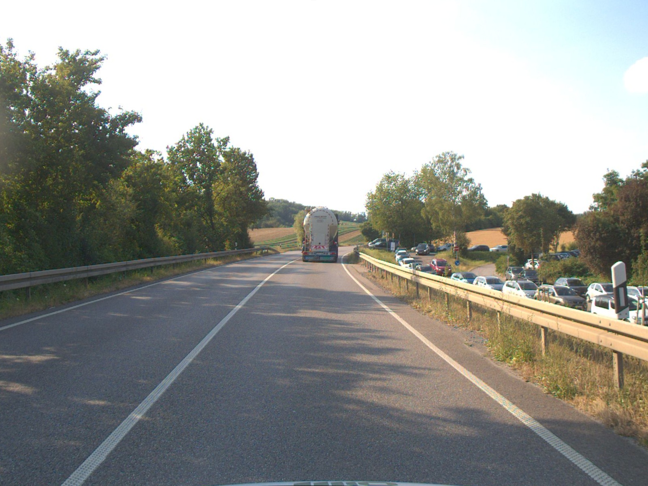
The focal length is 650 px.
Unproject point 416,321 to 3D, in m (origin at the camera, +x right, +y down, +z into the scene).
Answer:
(1.92, 1.55, 13.56)

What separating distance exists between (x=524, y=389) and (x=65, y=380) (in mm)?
5122

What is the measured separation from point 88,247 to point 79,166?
4288mm

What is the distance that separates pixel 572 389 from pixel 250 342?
5.27 metres

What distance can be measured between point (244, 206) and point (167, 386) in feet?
193

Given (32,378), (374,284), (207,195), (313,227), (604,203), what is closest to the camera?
(32,378)

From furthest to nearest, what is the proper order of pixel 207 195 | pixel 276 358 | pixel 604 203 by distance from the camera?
pixel 604 203 → pixel 207 195 → pixel 276 358

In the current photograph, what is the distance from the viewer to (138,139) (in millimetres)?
24691

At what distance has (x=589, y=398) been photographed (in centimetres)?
633

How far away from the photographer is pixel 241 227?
226 feet

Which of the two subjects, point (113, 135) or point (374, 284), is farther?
point (374, 284)

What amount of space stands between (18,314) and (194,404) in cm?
856

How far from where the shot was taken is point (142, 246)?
35210 mm

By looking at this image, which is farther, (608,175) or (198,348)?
(608,175)

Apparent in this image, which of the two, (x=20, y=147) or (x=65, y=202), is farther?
(x=65, y=202)

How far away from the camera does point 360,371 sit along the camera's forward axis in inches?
318

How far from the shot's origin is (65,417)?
600 cm

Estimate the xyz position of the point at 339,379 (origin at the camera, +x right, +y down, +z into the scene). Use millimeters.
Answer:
(182, 1529, 7714)

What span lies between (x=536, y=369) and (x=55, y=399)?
5518mm

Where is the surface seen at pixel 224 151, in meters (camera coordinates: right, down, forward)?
(-9.03, -7.87, 59.05)

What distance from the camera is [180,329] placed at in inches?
468

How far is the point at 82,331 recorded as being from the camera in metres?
11.6

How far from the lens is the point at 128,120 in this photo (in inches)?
957
